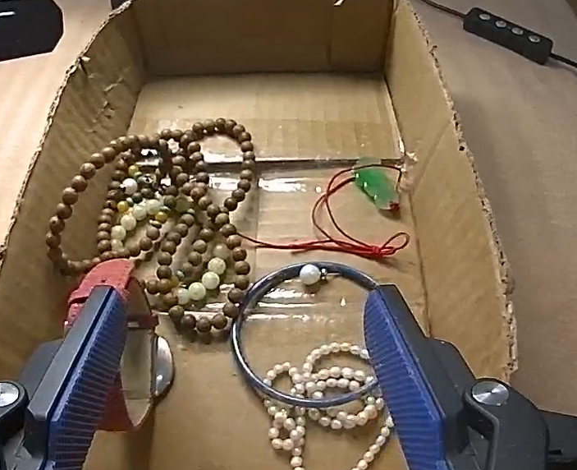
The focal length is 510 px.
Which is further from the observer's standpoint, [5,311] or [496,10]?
[496,10]

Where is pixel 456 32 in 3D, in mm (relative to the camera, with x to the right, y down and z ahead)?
(127, -145, 337)

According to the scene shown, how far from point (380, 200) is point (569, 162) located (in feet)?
0.42

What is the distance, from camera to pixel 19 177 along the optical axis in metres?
0.27

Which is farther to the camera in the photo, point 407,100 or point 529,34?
point 529,34

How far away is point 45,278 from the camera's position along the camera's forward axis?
0.19 meters

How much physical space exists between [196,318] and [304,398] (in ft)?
0.19

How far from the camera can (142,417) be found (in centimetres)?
18.3

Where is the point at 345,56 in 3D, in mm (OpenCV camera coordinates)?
(36, -108, 294)

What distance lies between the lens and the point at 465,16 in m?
0.34

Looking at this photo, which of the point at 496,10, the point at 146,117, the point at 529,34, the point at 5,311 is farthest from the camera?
the point at 496,10

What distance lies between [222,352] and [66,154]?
11.4 centimetres

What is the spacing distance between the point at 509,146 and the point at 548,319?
10.8cm

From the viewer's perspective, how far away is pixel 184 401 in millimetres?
195

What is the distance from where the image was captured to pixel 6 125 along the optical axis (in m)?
0.29

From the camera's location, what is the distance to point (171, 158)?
248 millimetres

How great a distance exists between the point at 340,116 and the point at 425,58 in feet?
0.22

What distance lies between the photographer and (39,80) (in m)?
0.32

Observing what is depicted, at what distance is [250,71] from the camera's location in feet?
0.99

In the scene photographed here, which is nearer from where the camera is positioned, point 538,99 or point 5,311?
point 5,311

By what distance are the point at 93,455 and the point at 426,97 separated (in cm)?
21.8

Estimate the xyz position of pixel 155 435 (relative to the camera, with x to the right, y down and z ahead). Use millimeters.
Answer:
(-51, 82, 187)

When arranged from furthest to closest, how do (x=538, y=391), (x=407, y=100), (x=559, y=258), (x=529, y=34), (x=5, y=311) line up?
(x=529, y=34)
(x=407, y=100)
(x=559, y=258)
(x=538, y=391)
(x=5, y=311)
